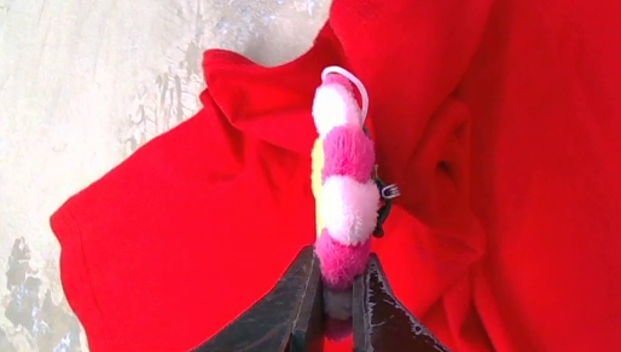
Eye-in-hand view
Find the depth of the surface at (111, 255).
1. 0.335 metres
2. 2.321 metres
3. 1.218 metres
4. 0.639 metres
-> 1.
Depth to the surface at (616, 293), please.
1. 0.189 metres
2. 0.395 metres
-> 1.
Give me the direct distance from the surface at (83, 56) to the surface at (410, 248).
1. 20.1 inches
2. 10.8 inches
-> 2.
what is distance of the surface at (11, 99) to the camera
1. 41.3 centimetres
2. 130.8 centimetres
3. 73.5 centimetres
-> 1.
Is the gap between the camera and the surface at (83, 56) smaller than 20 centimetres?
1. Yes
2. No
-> 2.
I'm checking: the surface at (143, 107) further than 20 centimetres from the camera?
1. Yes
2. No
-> 1.
